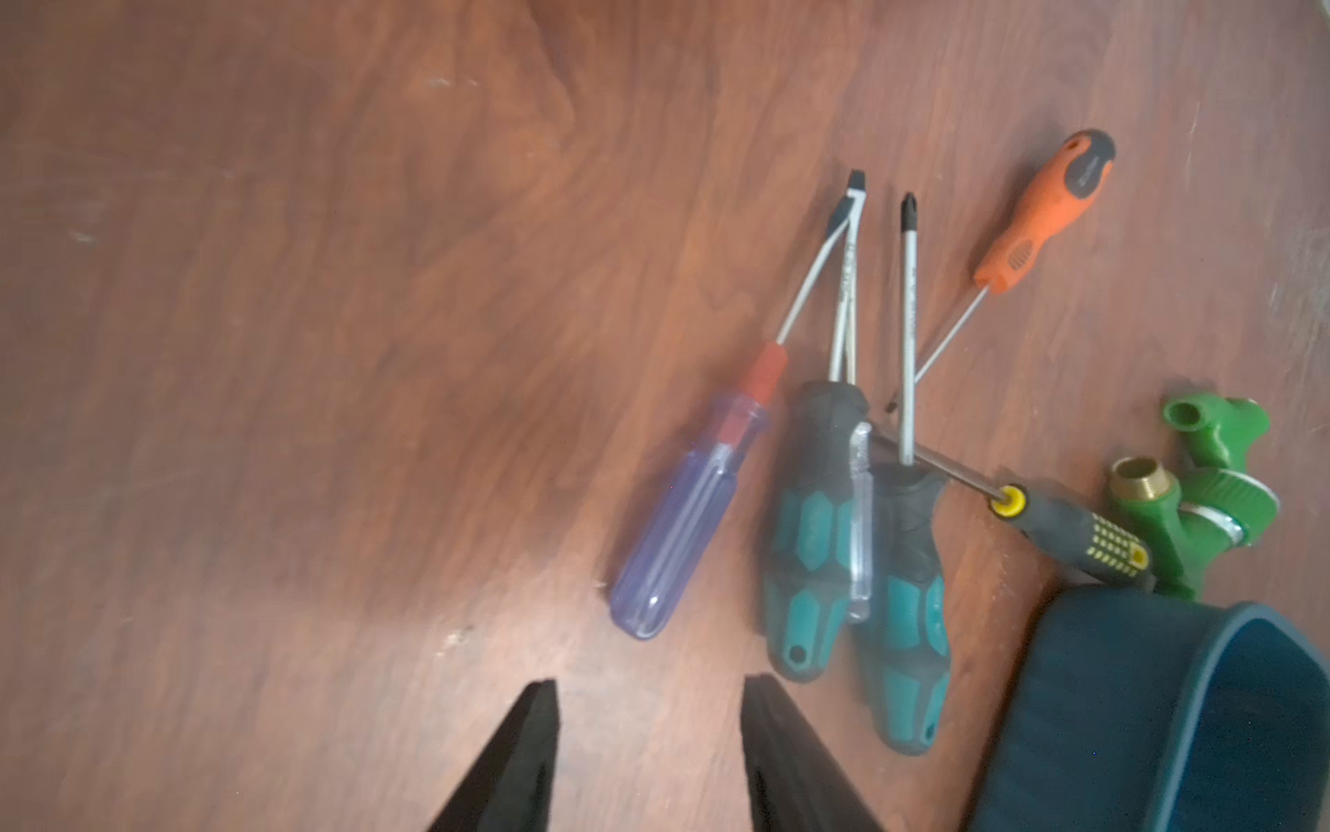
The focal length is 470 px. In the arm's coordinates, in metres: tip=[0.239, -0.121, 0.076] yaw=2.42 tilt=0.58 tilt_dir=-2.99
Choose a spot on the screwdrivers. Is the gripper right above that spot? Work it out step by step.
Screwdrivers: pixel (813, 525)
Going straight down, the gripper lands at: (578, 575)
Gap right in the image ~ 0.077 m
Gap up in the image ~ 0.013 m
Image right, in the arm's axes = (cos(yaw), sin(yaw)) = (cos(2.42), sin(2.42)) = (-0.751, 0.661)
Image up, in the arm's axes = (-sin(yaw), cos(yaw)) = (-0.661, -0.751)
Move = gap right * image right + gap up * image up = 0.077 * (-0.751, 0.661) + 0.013 * (-0.661, -0.751) = (-0.066, 0.041) m
New position = tip + move = (0.239, -0.121) + (-0.066, 0.041) = (0.173, -0.080) m
Distance to move = sqrt((-0.066)**2 + 0.041**2) = 0.078 m
Lined up (within 0.02 m)? 0.078 >= 0.02, so no
